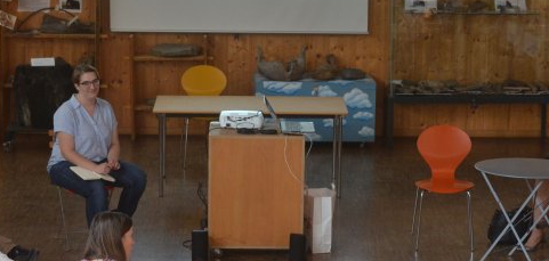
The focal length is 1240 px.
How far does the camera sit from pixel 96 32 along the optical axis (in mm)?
12219

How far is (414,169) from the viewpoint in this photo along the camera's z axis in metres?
11.0

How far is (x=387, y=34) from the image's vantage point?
12563mm

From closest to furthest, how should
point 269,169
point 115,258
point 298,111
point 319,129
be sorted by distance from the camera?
1. point 115,258
2. point 269,169
3. point 298,111
4. point 319,129

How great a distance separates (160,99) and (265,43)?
280 cm

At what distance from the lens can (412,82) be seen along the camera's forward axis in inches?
487

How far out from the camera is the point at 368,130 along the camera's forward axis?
12018 millimetres

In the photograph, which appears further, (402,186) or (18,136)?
(18,136)

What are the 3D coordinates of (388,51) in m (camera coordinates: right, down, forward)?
(1.16, -0.80, 12.57)

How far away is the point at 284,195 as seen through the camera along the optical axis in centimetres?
791

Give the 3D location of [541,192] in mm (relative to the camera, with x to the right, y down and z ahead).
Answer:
(1778, 409, 8162)

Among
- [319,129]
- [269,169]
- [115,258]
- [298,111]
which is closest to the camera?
[115,258]

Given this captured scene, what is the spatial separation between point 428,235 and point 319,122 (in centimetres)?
349

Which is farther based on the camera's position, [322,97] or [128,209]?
[322,97]

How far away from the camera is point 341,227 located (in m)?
8.79

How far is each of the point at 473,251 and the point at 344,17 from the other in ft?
15.6

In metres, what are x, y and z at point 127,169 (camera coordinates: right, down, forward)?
(-0.96, 0.26, 8.19)

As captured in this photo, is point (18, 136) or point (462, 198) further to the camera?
point (18, 136)

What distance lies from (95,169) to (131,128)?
448cm

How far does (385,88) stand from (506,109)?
4.22 feet

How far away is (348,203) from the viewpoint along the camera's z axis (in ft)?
31.4

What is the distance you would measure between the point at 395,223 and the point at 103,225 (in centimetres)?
442

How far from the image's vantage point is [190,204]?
9.51 m
